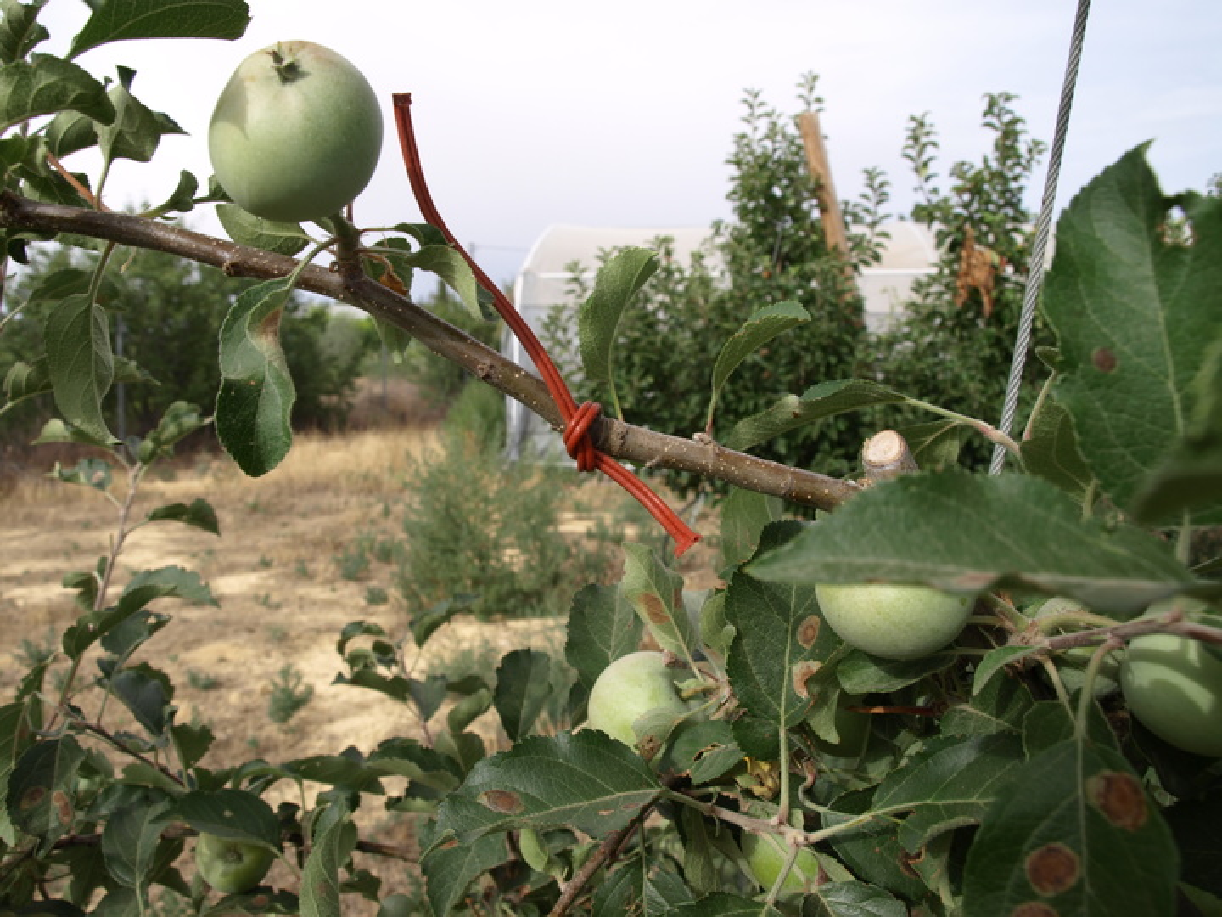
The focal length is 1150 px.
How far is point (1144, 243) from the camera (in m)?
0.268
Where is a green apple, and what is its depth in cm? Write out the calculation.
Location: (296, 133)
Endpoints: (269, 218), (321, 46)
Apparent span = √((321 - 269)² + (218 - 46)²) = 180 px
Physical span ≈ 5.3 cm
Depth = focal length · physical span / apparent span = 1150 · 5.3 / 180 = 33.9 cm
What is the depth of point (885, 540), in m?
0.232
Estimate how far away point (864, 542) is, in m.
0.232
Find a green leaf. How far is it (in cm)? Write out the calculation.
Location: (978, 544)
Endpoints: (754, 561), (1188, 574)
Apparent span = √((1188 - 754)² + (574 - 561)²) = 434 px
Physical span ≈ 8.7 cm
Depth = focal length · physical span / apparent span = 1150 · 8.7 / 434 = 23.1 cm
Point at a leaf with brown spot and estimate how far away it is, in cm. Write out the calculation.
Location: (1061, 839)
Endpoints: (971, 846), (1171, 836)
Apparent span = √((1171 - 971)² + (846 - 836)²) = 200 px
Physical span ≈ 4.8 cm
Depth = focal length · physical span / apparent span = 1150 · 4.8 / 200 = 27.6 cm
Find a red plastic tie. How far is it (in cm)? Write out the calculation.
Location: (540, 355)
Endpoints: (394, 97), (676, 552)
Apparent span = √((676 - 394)² + (552 - 97)²) = 535 px
Physical span ≈ 16.7 cm
Depth = focal length · physical span / apparent span = 1150 · 16.7 / 535 = 35.9 cm
